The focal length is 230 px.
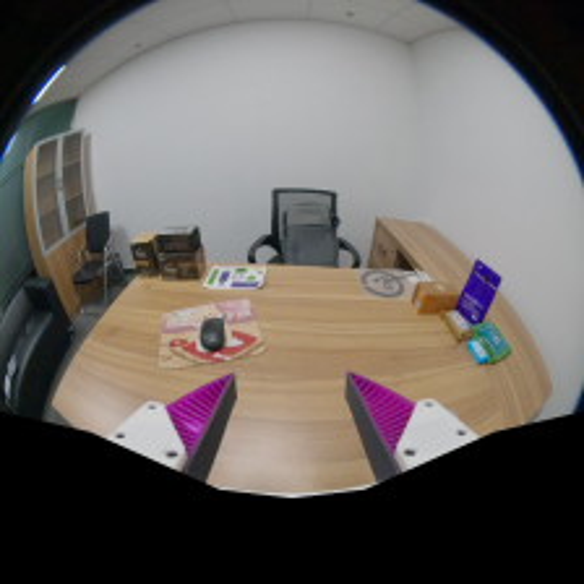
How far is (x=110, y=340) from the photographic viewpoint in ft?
1.542

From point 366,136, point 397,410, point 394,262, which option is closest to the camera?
point 397,410

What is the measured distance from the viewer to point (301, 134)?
1.429 meters

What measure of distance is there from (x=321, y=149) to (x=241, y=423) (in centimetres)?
177.6

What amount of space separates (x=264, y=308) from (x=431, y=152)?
1.710 m

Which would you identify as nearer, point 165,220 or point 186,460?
point 186,460

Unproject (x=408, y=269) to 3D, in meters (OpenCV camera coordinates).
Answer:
(0.663, -0.121, 1.187)

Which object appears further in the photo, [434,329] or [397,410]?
[434,329]

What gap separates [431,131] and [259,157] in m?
1.391

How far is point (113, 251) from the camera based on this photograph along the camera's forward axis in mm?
1895

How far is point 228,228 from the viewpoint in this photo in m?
1.864

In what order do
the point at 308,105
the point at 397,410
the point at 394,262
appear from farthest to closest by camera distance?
the point at 308,105 → the point at 394,262 → the point at 397,410

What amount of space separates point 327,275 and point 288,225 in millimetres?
643

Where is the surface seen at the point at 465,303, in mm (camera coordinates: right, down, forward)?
(564, 42, 583)

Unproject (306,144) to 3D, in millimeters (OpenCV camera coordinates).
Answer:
(107, -1114, 1479)

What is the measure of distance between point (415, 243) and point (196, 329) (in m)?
1.130

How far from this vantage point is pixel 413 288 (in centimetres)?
73.5

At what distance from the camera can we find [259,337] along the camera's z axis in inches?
20.96

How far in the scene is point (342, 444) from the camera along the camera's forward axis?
324 millimetres

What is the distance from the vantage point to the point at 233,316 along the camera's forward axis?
58.7 centimetres

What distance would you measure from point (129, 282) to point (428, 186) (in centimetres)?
292.7

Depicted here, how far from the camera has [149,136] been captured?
1.313 meters

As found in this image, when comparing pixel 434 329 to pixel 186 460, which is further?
pixel 434 329
